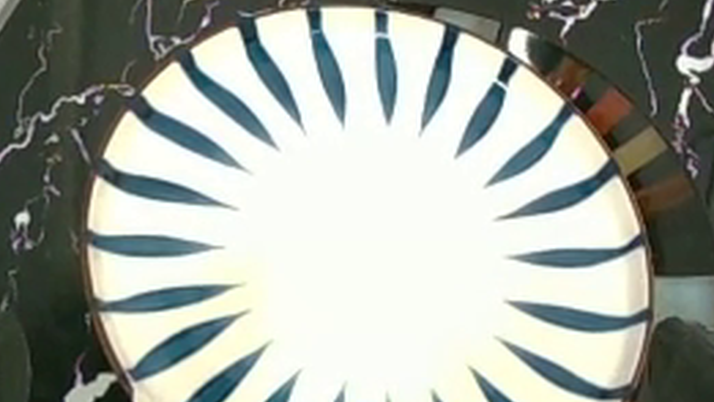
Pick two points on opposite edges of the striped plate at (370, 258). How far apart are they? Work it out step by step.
Real size ≈ 19.8 cm
Opposite edges: (86, 252), (648, 290)
Apparent size = √((648 − 86)² + (290 − 252)²) = 563 px
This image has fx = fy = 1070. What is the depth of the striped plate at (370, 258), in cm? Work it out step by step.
Depth = focal length × real size ÷ apparent size = 1070 × 19.8 ÷ 563 = 37.6 cm
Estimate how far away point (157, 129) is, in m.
0.380
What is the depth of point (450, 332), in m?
0.373
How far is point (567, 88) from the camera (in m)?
0.422
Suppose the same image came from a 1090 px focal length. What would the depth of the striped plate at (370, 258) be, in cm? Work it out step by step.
Depth = focal length × real size ÷ apparent size = 1090 × 19.8 ÷ 563 = 38.3 cm
